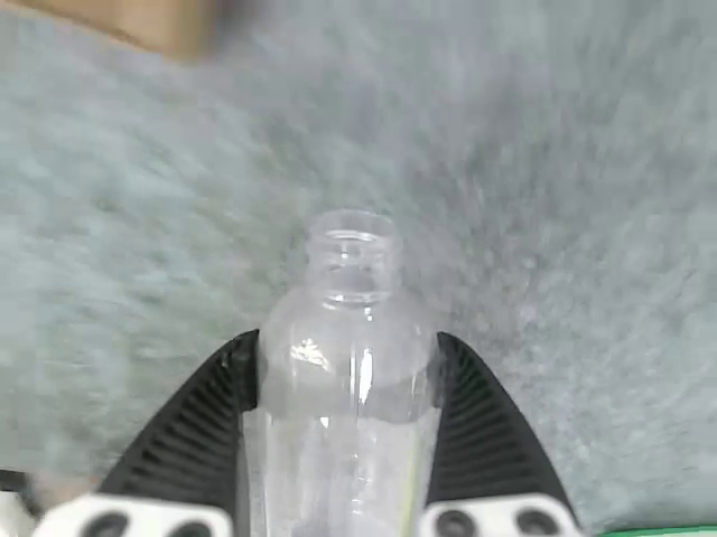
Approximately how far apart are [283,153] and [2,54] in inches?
4.03

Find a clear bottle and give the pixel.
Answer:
(352,376)

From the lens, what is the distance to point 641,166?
20.8 centimetres

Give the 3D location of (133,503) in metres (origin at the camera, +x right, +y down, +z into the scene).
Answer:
(-0.035, 0.035, 0.076)

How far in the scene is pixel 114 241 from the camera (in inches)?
7.80

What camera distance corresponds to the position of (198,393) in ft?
0.338

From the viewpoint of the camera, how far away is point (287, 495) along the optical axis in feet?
0.466

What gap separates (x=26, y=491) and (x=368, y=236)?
0.191 m

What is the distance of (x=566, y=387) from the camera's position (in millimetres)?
238

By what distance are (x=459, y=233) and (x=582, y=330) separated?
0.075 meters

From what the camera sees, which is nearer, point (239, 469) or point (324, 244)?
point (239, 469)

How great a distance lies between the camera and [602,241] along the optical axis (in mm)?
217

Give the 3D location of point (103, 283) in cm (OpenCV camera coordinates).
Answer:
(-10.6, 0.6, 20.2)

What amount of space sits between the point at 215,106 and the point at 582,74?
0.140m

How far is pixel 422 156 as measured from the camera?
19.9 centimetres

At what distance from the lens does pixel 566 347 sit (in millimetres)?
231

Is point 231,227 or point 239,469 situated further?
point 231,227
